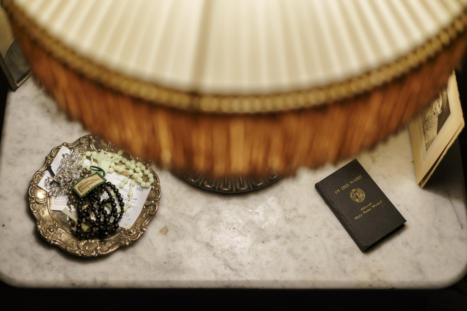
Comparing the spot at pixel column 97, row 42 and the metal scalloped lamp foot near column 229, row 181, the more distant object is the metal scalloped lamp foot near column 229, row 181.
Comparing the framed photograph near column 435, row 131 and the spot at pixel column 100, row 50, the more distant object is the framed photograph near column 435, row 131.
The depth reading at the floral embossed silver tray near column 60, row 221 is 998 mm.
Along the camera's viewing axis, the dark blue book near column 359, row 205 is 1023 mm out.
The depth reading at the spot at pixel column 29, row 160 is 1065 mm.
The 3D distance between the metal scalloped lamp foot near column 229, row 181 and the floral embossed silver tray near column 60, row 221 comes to 282 mm.
